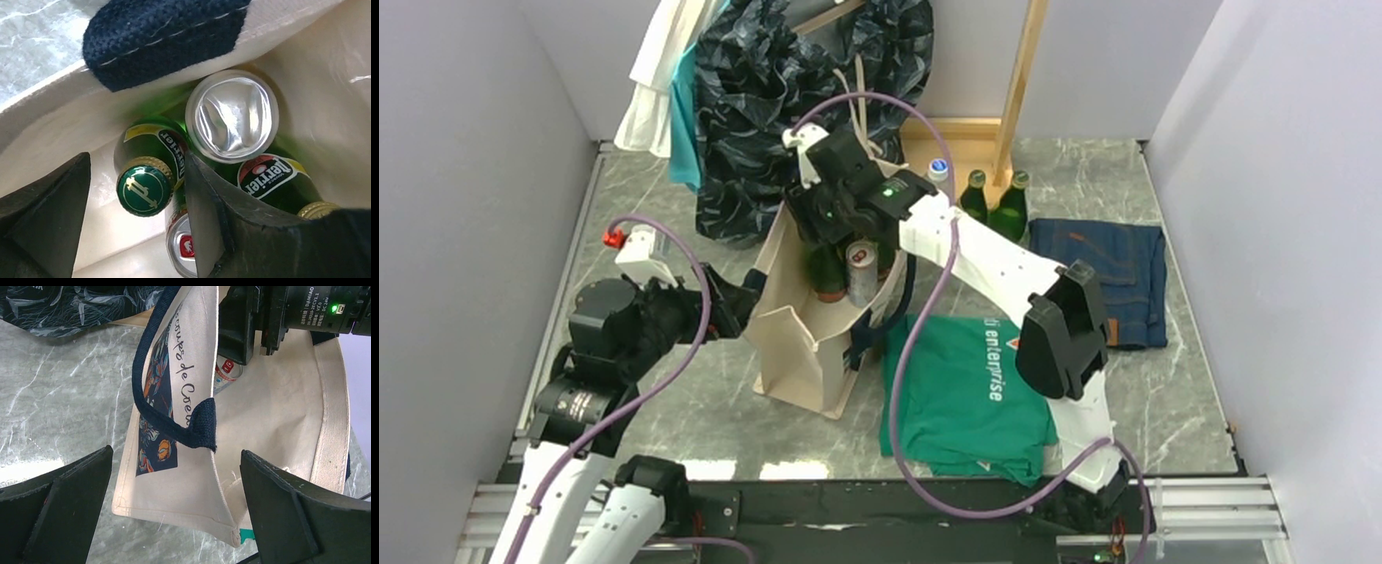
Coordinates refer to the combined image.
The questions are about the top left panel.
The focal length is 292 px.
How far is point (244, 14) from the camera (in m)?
0.06
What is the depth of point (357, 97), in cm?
10.8
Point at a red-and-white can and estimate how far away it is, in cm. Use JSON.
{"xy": [182, 245], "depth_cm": 19.0}
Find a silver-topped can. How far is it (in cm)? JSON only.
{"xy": [232, 114], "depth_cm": 16.9}
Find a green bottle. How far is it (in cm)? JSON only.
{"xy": [148, 147], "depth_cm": 18.5}
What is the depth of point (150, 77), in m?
0.08
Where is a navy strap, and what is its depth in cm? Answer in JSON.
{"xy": [166, 18], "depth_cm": 5.9}
